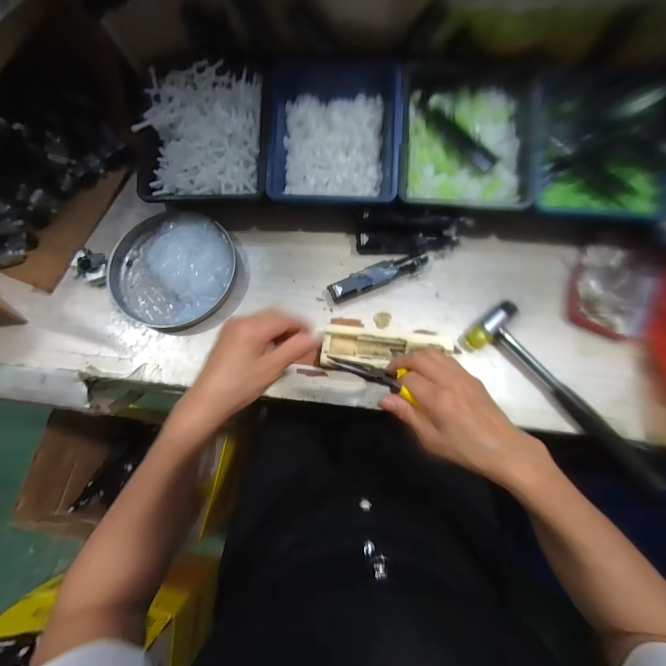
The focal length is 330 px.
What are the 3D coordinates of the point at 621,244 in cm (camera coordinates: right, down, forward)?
(34.6, -10.7, 40.0)

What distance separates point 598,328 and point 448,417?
10.15 inches

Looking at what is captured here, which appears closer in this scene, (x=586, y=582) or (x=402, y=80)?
(x=586, y=582)

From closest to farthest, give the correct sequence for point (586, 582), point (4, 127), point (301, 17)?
point (586, 582), point (301, 17), point (4, 127)

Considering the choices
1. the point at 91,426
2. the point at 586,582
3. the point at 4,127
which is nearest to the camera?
the point at 586,582

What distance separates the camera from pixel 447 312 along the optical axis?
1.278ft

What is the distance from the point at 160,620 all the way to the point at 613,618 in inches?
28.69

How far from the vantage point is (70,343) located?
0.384 m

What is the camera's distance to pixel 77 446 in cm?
68.3

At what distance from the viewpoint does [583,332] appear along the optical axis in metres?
0.379

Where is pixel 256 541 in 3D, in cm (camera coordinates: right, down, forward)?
(-8.8, 23.9, 38.3)

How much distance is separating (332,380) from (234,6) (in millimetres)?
407

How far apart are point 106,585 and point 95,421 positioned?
0.555m

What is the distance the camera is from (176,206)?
16.41 inches

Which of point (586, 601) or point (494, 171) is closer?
point (586, 601)

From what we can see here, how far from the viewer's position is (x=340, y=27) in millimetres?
364

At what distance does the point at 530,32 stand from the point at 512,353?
342mm

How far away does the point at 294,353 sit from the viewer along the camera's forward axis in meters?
0.279

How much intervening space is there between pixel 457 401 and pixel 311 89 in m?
0.396

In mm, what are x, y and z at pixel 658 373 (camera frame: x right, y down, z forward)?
(355, 44, 363)

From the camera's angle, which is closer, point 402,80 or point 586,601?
point 586,601

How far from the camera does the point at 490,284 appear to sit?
397 mm

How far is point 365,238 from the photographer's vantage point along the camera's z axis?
0.392 meters
